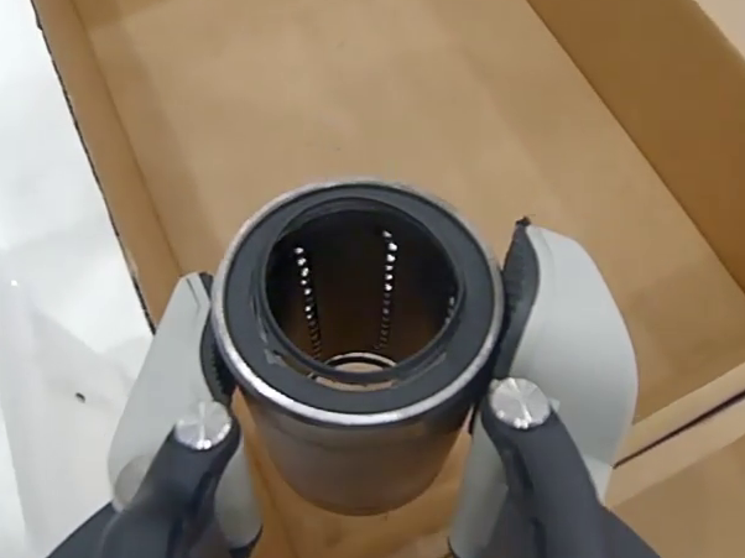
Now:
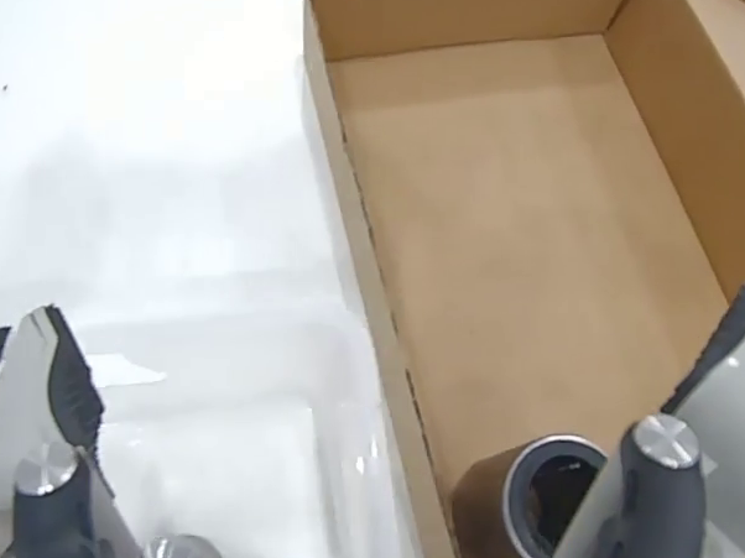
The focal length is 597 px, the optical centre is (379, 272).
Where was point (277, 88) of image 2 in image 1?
[34, 23]
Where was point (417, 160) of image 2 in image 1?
[203, 54]
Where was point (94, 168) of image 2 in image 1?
out of view
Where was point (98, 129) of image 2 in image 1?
out of view
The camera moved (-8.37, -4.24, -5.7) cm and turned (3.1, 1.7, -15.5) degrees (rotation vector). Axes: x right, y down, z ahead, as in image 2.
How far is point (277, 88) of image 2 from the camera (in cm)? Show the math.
In image 1: (34, 23)
Lens distortion: small
Corrected for the turn = (34, 23) rotated by (-3.1, -1.7, 15.5) degrees = (94, -28)
Disparity in x = 94 - 277 = -183 px
Pixels from centre = 94 - 379 = -285 px
Depth = (focal length * move right - pixels from centre * move ahead) / disparity = (597 * (-8.37) - (-285) * (-5.7)) / (-183) = (-4996.89 - 1624.5) / (-183) = -6621.39 / (-183) = 36.2 cm
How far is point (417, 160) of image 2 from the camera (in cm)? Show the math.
In image 1: (203, 54)
Lens distortion: small
Corrected for the turn = (203, 54) rotated by (-3.1, -1.7, 15.5) degrees = (247, 47)
Disparity in x = 247 - 417 = -170 px
Pixels from centre = 247 - 379 = -132 px
Depth = (focal length * move right - pixels from centre * move ahead) / disparity = (597 * (-8.37) - (-132) * (-5.7)) / (-170) = (-4996.89 - 752.4) / (-170) = -5749.29 / (-170) = 33.8 cm
